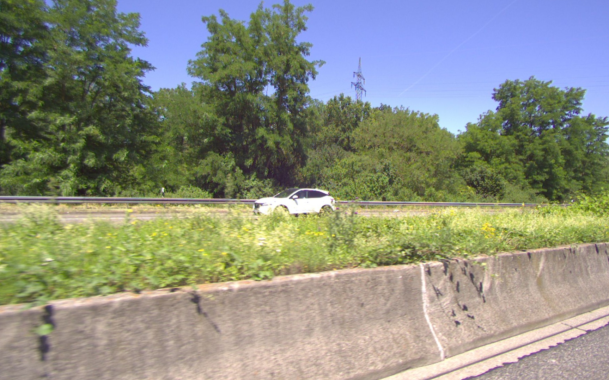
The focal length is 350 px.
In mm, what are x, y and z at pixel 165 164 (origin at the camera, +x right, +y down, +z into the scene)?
(-10164, -1772, 25047)

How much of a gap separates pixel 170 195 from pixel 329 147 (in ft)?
159

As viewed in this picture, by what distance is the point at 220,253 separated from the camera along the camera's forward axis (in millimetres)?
2758

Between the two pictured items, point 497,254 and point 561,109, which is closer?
point 497,254

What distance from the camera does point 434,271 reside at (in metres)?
3.59

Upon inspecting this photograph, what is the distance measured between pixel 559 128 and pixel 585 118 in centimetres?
941

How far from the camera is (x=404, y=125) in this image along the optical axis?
42.2 meters

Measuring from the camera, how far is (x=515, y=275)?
4.31 m

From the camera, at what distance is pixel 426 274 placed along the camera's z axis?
11.7ft

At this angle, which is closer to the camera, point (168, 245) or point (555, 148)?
point (168, 245)

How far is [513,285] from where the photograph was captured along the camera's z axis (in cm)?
425

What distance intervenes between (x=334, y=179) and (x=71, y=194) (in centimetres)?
2411

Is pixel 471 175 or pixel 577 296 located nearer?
pixel 577 296

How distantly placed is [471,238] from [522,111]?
199 ft

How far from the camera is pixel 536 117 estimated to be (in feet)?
168

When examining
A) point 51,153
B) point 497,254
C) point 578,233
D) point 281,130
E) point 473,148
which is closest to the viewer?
point 497,254

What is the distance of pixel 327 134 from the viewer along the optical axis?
73601 millimetres

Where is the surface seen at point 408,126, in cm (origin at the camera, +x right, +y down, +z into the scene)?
(1181, -695, 3994)

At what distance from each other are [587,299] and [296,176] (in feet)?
85.1

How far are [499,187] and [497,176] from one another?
4.55 ft

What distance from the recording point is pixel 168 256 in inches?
97.2

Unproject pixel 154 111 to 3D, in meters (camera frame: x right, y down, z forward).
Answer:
(-11.98, -6.03, 27.37)

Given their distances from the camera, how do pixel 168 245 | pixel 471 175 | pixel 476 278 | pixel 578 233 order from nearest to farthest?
1. pixel 168 245
2. pixel 476 278
3. pixel 578 233
4. pixel 471 175
